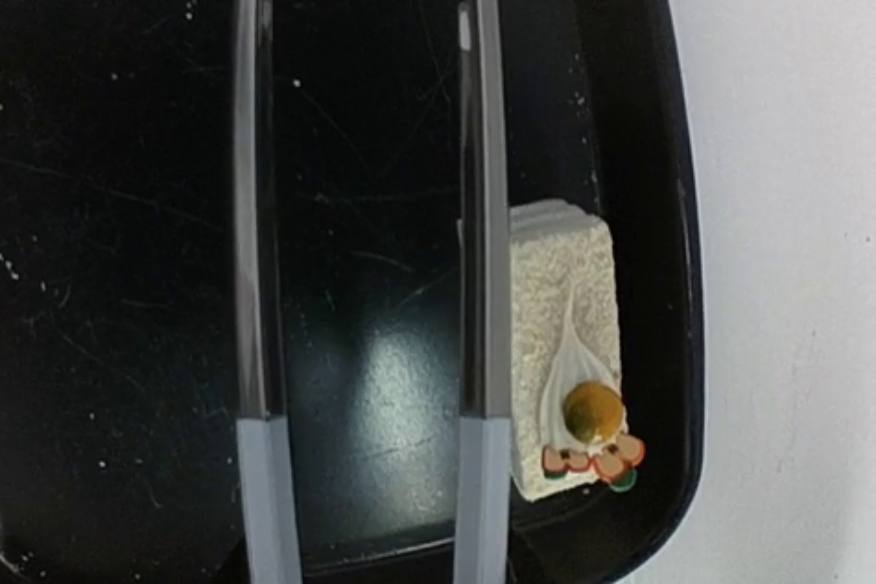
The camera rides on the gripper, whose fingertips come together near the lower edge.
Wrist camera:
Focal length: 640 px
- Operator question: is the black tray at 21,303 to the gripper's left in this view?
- Yes
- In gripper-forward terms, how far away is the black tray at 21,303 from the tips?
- About 7.0 centimeters
